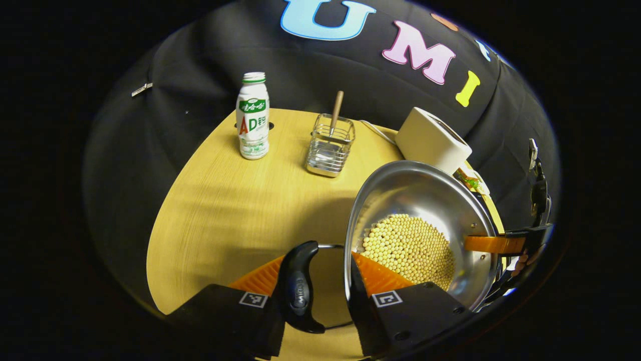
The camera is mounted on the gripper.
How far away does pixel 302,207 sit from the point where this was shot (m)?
About 0.272 m.
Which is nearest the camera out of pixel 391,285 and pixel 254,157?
Pixel 391,285, I think.
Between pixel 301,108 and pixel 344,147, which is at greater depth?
Pixel 301,108, by depth.
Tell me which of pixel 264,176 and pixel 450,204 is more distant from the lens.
That would be pixel 264,176.
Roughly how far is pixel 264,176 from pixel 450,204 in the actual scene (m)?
Roughly 0.345 m in a straight line.
